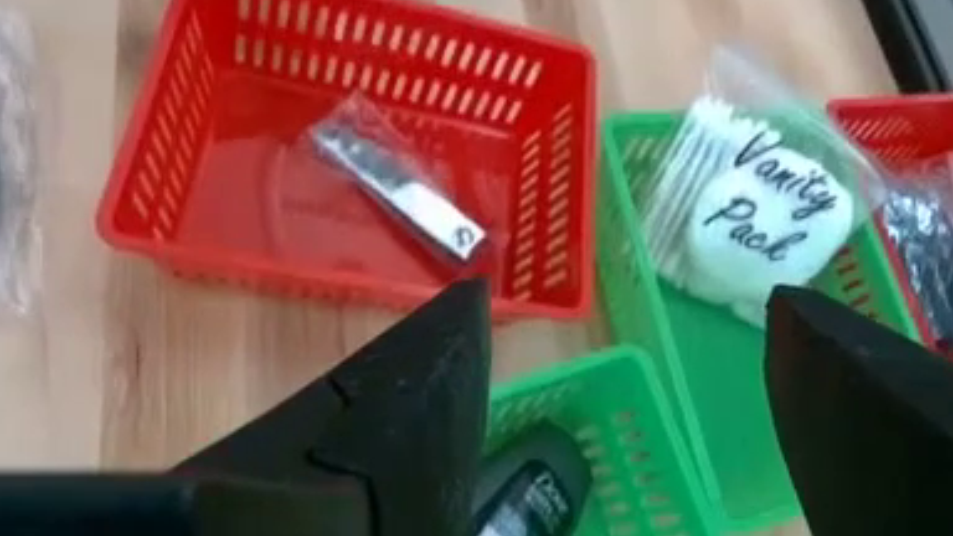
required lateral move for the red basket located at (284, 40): Left
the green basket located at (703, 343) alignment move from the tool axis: 5 centimeters right, 13 centimeters down
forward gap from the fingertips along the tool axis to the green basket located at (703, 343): 20 centimeters
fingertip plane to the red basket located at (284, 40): 21 centimeters
